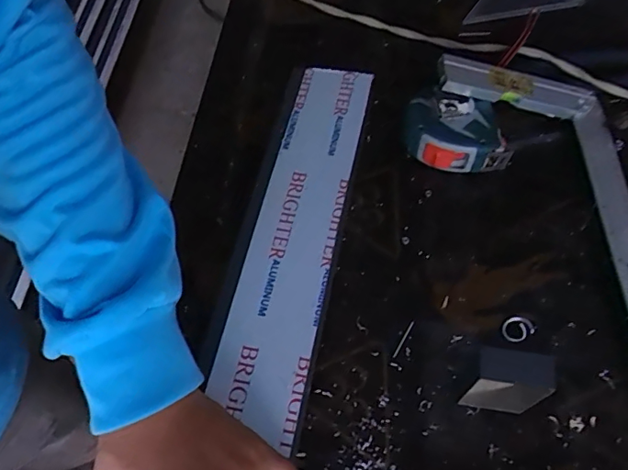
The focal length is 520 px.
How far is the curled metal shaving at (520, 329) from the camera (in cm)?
40.9
